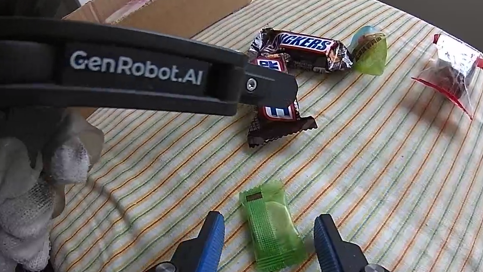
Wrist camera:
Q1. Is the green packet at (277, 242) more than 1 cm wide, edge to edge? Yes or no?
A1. yes

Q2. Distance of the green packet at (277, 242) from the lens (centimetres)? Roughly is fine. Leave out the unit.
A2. 12

